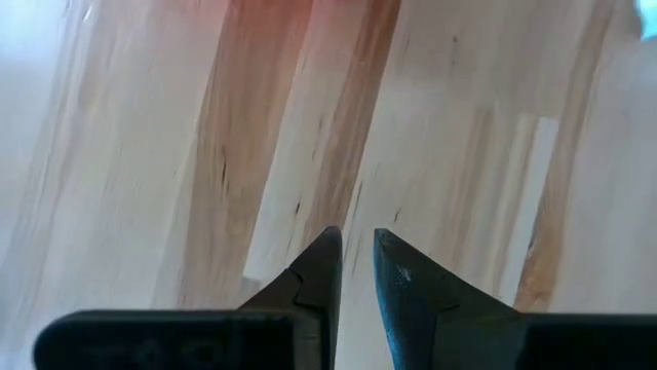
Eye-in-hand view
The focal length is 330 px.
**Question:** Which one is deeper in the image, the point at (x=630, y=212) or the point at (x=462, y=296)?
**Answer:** The point at (x=630, y=212) is further away.

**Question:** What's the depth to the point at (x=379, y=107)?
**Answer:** That's 16.6 cm.

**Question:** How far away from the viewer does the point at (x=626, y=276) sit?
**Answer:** Approximately 15.3 cm.

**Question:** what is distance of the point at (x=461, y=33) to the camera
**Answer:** Approximately 16.3 cm.

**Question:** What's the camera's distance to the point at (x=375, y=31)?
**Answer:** Looks like 16.7 cm.

